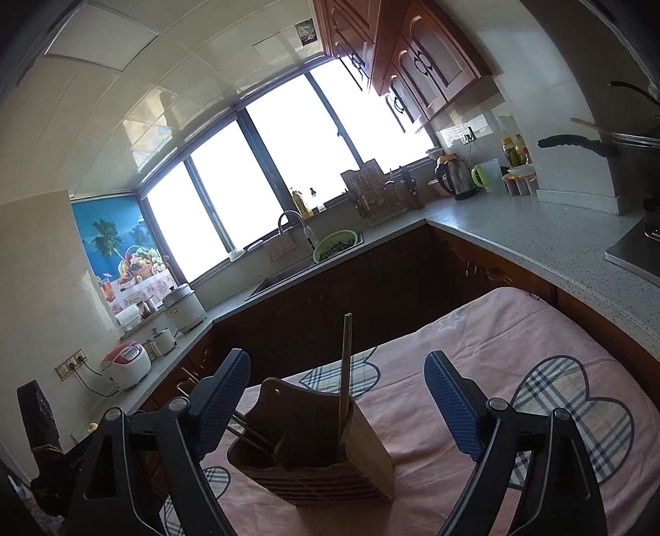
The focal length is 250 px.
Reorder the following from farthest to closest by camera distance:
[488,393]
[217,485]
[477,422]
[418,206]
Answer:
1. [418,206]
2. [217,485]
3. [488,393]
4. [477,422]

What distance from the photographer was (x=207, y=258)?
2.203 metres

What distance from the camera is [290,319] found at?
1.471 m

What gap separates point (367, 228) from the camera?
1718mm

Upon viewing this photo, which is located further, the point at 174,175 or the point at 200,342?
the point at 174,175

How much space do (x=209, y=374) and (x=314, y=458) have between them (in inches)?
52.93

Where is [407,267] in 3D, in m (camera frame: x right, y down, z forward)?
(0.384, -0.080, 1.315)

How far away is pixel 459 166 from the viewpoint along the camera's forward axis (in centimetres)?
115.9

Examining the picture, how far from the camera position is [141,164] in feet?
5.430

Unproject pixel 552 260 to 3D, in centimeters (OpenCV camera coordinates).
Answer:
(42.6, -4.4, 35.9)

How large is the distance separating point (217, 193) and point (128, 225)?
0.961 meters

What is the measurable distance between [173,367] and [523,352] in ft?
4.616

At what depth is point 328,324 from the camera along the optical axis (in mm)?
1464

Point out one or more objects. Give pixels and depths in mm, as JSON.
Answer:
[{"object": "table", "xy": [536, 338], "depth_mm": 297}]

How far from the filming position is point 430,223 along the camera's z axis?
3.802 ft

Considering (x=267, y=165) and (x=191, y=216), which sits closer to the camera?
(x=267, y=165)

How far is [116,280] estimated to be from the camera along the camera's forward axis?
1474mm

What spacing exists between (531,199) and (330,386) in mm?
908
